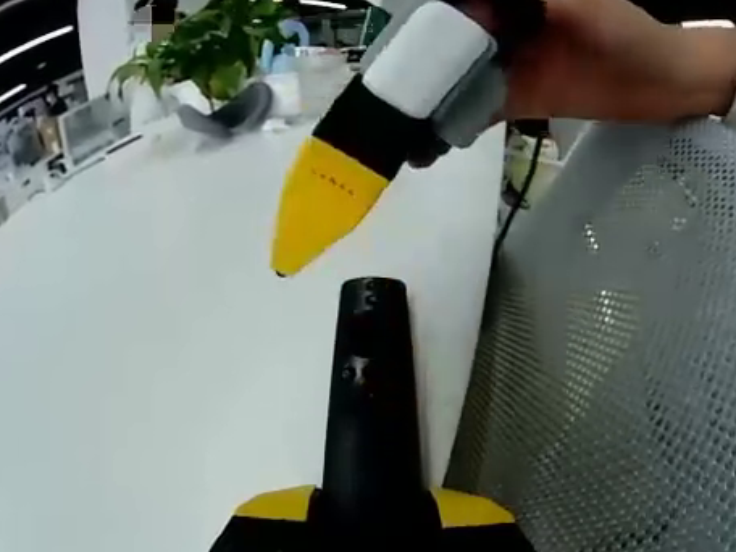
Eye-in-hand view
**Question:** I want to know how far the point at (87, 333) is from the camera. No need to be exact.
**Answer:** 188 mm

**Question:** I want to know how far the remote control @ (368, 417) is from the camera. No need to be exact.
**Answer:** 117 mm

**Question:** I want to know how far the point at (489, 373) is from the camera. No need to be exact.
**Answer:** 171 mm

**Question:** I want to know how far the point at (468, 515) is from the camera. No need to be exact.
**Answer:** 75 mm

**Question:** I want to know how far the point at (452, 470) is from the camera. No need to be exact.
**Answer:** 128 mm

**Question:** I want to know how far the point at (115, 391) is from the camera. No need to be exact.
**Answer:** 151 mm

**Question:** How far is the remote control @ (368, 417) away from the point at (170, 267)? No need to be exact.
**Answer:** 211 mm

